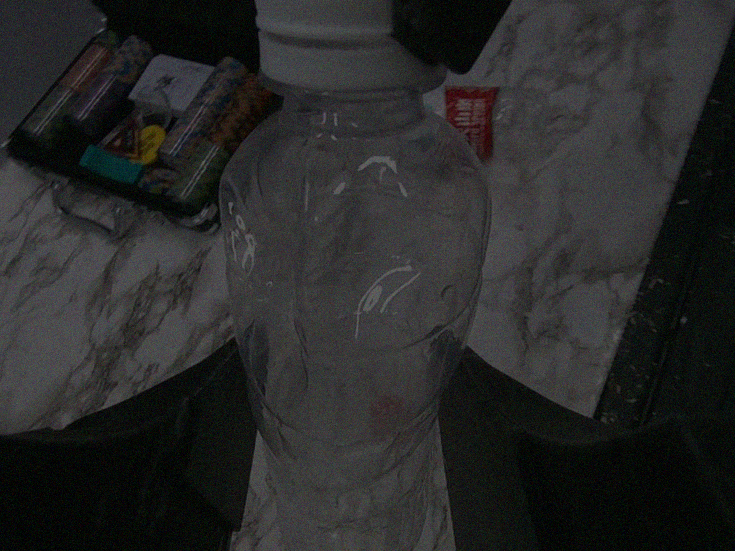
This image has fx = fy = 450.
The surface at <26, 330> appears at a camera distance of 452 mm.
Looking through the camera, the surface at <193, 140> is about 461 mm away.
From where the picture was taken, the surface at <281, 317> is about 82 mm away.
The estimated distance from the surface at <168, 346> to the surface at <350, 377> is 387 mm.
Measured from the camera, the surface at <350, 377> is 83 mm away.
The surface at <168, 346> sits 419 mm from the camera.
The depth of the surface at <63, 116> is 514 mm.
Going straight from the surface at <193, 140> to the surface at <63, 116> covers 186 mm.
